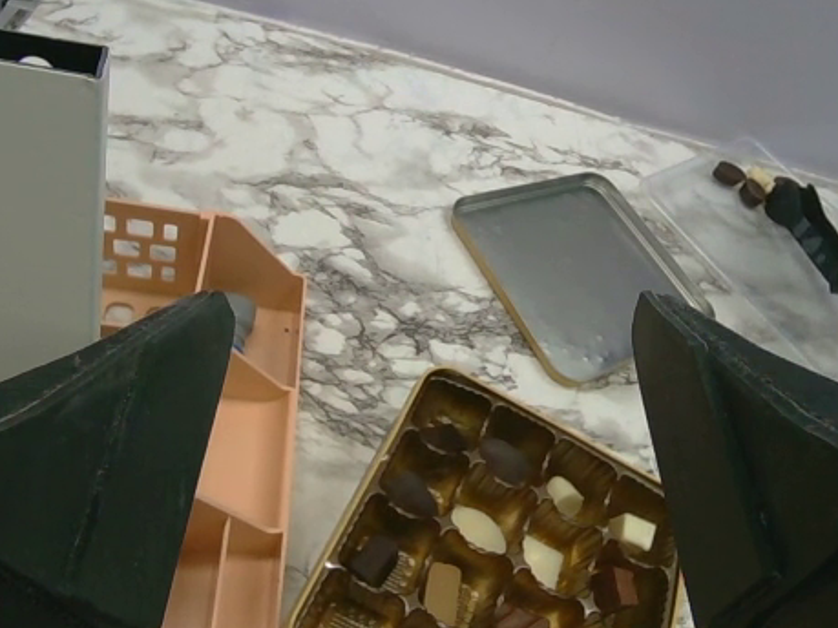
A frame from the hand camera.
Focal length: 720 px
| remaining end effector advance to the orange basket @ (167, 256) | 18 cm. |
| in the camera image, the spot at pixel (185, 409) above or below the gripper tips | Below. |
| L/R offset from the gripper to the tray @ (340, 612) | Left 6 cm. |
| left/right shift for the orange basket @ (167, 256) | Left 17 cm. |
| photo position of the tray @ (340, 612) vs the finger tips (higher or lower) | Lower. |
